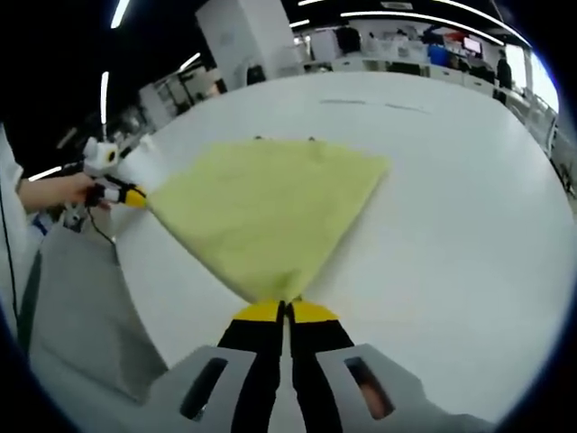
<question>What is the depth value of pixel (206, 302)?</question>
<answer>Estimated at 0.151 m.</answer>
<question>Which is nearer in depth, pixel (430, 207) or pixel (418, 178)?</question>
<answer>Closer: pixel (430, 207)</answer>
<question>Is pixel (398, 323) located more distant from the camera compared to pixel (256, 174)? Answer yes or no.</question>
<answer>No.</answer>
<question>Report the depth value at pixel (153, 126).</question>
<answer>Estimated at 5.051 m.</answer>
